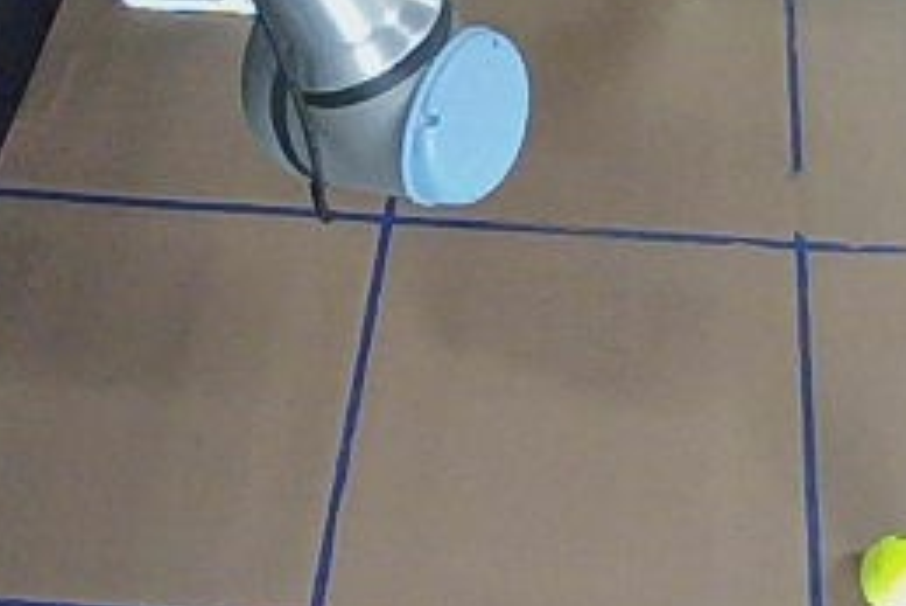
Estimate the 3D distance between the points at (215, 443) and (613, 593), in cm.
36.7
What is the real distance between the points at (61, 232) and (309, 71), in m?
0.552
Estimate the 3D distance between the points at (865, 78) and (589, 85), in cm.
29.3
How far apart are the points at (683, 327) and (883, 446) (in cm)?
20.5
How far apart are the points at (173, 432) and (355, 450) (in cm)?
16.0
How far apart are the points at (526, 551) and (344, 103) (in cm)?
43.5
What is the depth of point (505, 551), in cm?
105.9
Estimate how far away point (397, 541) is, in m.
1.063
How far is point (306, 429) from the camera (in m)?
1.124
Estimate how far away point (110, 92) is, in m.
1.349
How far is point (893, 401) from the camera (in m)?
1.139
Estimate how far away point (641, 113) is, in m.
1.334
